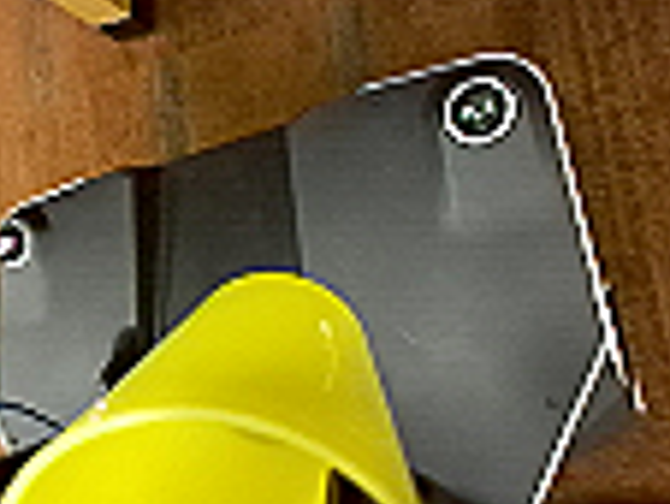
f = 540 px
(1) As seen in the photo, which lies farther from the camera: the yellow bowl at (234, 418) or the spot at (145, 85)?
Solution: spot at (145, 85)
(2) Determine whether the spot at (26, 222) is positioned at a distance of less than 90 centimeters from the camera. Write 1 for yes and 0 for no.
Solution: 1
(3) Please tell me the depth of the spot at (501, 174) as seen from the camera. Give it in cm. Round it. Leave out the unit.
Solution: 43
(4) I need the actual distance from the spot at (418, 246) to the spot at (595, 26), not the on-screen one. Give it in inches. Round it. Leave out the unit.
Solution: 16
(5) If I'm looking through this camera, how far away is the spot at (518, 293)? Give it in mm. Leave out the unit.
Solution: 420
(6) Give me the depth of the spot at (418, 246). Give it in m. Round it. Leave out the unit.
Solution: 0.45
